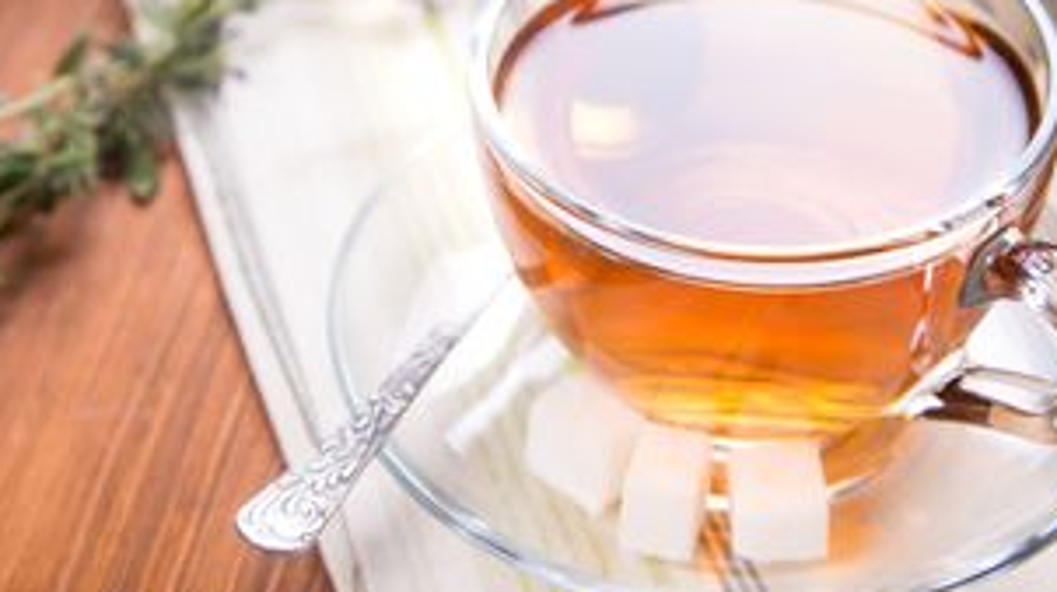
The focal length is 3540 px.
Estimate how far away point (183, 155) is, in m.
0.628
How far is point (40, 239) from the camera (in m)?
0.611
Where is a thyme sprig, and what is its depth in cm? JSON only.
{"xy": [141, 78], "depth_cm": 63.7}
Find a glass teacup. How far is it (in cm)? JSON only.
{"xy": [789, 173], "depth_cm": 53.5}
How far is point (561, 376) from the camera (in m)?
0.551
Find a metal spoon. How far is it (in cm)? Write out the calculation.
Pixel: (348, 450)
Edge pixels: (260, 548), (498, 285)
Size in the image = sqrt((498 - 260)**2 + (548 - 285)**2) = 355 px
Real size ~ 5.2 cm
Distance = focal length * real size / size in the image = 3540 * 5.2 / 355 = 51.9 cm
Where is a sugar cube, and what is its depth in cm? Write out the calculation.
Pixel: (582, 439)
Edge pixels: (572, 373), (589, 513)
Size in the image = sqrt((589 - 572)**2 + (513 - 373)**2) = 141 px
Real size ~ 2.1 cm
Distance = focal length * real size / size in the image = 3540 * 2.1 / 141 = 52.7 cm
